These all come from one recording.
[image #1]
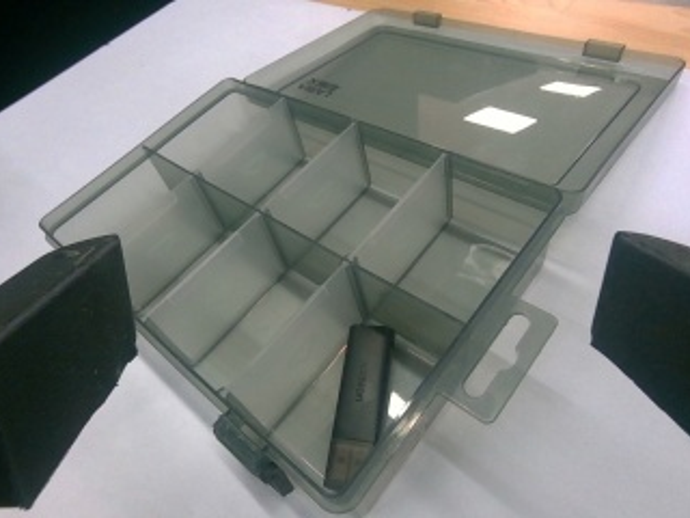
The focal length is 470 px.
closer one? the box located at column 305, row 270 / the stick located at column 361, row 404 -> the stick
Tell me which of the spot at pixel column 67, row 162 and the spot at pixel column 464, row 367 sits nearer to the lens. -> the spot at pixel column 464, row 367
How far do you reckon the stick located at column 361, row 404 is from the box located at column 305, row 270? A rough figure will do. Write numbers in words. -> seven centimetres
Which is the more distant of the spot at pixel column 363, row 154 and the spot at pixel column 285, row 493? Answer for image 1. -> the spot at pixel column 363, row 154
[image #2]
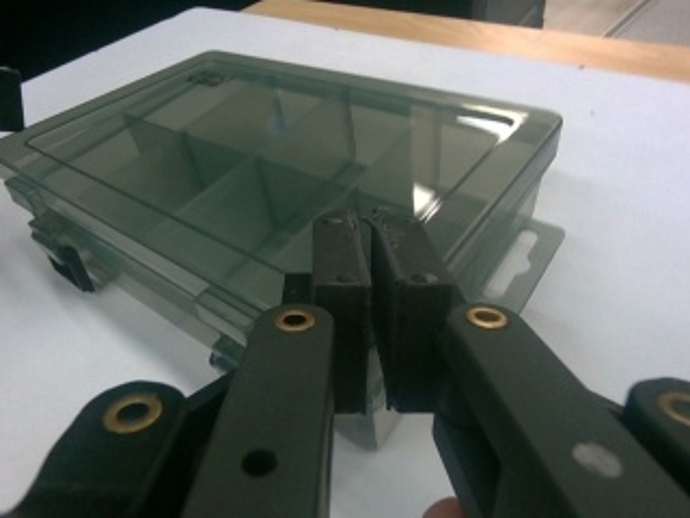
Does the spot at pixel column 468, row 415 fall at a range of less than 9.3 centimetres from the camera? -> yep
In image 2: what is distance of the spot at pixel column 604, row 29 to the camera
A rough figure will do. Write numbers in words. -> one hundred ninety-six centimetres
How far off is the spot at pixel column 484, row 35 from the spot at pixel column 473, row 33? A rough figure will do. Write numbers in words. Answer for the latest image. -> one centimetre
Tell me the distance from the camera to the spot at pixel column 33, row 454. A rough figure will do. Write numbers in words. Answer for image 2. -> fifteen centimetres
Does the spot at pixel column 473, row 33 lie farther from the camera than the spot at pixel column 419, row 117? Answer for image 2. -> yep
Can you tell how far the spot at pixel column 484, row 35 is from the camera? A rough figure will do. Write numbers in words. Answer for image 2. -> forty centimetres
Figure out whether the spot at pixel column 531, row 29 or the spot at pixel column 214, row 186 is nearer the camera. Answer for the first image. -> the spot at pixel column 214, row 186
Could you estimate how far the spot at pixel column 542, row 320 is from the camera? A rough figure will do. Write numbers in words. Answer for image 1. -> fifteen centimetres
